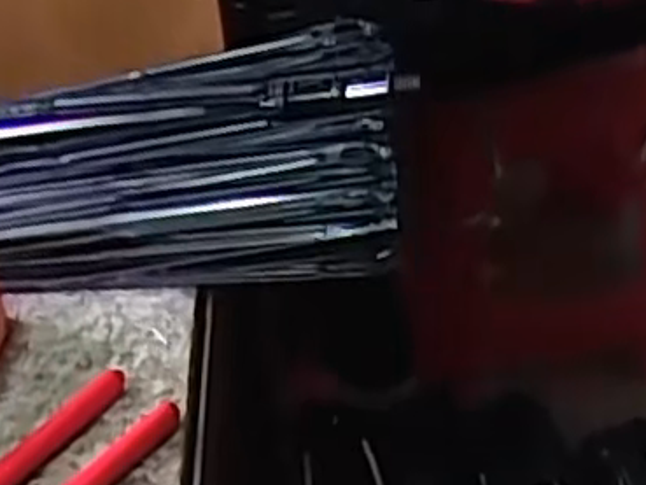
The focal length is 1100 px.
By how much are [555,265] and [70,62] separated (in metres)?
0.941

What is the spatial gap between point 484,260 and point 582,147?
0.192m

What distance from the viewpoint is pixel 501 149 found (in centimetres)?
122.4

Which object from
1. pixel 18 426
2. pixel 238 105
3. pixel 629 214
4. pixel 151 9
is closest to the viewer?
pixel 18 426

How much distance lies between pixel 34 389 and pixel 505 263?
3.323 ft

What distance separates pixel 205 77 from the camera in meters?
0.569

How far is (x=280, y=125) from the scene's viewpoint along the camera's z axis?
53.1 centimetres

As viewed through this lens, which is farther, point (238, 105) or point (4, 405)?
point (238, 105)

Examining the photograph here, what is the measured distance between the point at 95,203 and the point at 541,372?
1.137 m

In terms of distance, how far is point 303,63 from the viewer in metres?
0.557

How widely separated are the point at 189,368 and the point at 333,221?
0.303ft

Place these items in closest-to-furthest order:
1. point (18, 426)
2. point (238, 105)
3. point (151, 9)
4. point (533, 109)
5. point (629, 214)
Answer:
point (18, 426)
point (238, 105)
point (151, 9)
point (533, 109)
point (629, 214)

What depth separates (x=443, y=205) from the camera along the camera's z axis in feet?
4.174

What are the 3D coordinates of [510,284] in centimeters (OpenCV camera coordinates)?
(24.5, 5.6, 144.6)

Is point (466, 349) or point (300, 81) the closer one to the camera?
point (300, 81)

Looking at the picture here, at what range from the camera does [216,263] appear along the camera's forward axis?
0.495 meters

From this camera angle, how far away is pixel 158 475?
42.1 centimetres

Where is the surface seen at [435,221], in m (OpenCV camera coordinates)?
(0.130, -0.024, 1.287)

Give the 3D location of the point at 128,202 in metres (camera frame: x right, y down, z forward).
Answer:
(-0.093, -0.019, 0.526)

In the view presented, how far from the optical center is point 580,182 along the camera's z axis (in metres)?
1.332

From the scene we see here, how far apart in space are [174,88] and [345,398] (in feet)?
2.238

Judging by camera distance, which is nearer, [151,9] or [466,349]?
[151,9]

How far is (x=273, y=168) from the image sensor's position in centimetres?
51.8
